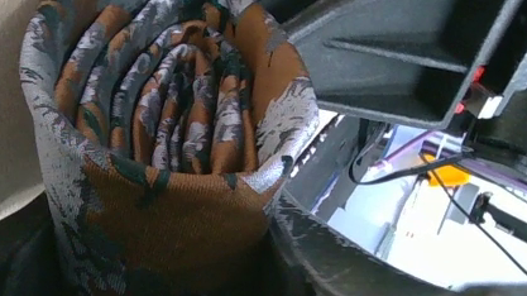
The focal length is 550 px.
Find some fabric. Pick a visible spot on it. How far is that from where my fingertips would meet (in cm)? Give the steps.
Where the fingertips would meet: at (170, 175), depth: about 14.8 cm
Fabric: at (166, 81), depth: about 13.7 cm
Forward = object depth - fingertip depth = 13.7 - 14.8 = -1.1 cm
Right of the fingertips: about -0.1 cm
Down from the fingertips: about -2.5 cm
Total distance = sqrt(forward^2 + right^2 + down^2) = sqrt((-1.1)^2 + (-0.1)^2 + (-2.5)^2) = 2.7 cm
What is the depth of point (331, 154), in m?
0.405
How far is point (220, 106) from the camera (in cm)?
13.1
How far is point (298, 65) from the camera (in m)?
0.127
